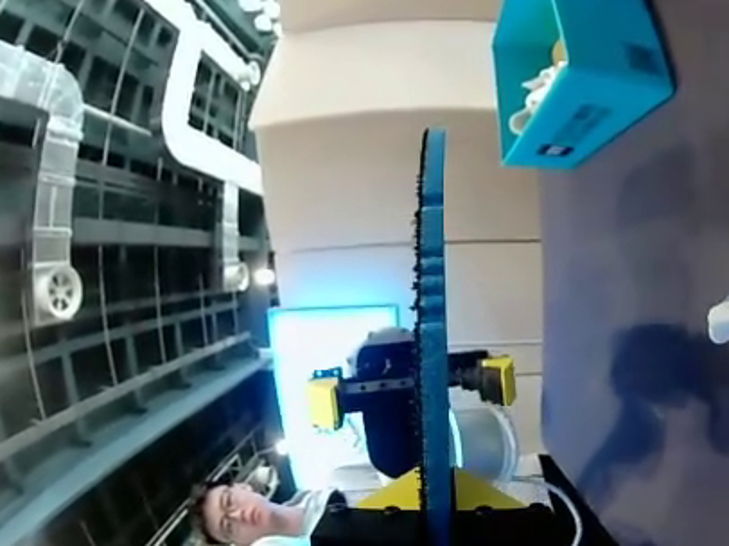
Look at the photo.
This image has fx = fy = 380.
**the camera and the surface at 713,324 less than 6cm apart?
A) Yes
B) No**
B

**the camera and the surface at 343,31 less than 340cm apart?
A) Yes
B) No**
A

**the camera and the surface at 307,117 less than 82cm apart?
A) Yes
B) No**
B

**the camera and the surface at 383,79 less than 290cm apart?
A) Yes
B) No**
A

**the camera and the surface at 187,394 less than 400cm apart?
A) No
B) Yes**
A

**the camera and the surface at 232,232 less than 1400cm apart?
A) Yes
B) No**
A

